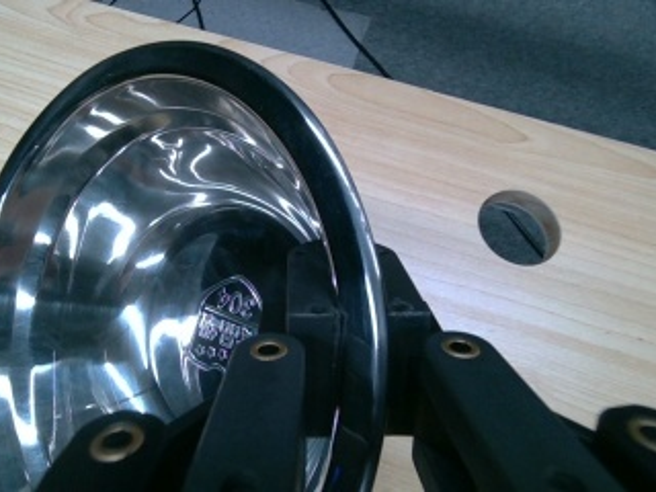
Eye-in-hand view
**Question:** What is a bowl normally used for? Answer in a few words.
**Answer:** Holding or mixing food

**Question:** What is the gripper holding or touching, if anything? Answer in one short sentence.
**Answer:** The gripper is holding the rim of a shiny metal bowl.

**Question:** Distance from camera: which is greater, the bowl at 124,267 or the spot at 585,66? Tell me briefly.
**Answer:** Looks like the spot at 585,66.

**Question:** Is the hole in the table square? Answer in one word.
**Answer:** Round

